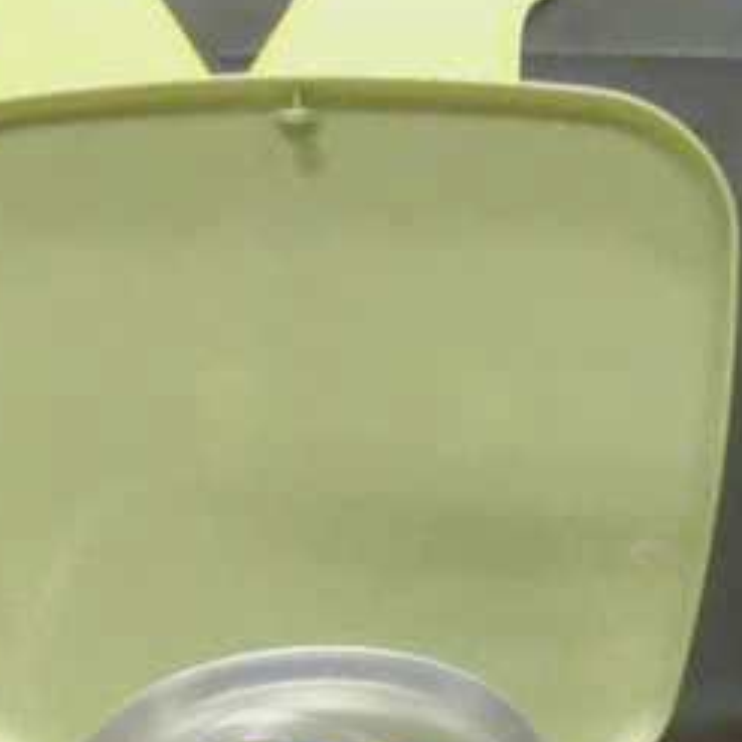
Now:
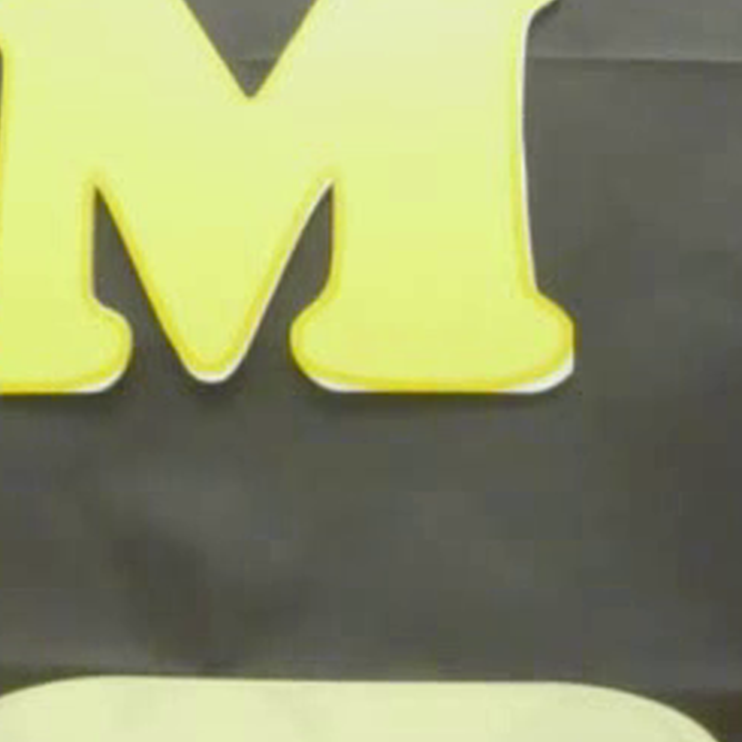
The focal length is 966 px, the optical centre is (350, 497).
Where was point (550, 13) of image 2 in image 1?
[547, 6]
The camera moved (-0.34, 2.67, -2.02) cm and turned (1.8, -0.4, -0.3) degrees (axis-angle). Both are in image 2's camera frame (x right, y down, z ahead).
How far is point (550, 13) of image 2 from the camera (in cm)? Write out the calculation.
Match in image 1: (547, 6)
Lens distortion: too large to triangulate
Depth by eye ≈ 44.9 cm
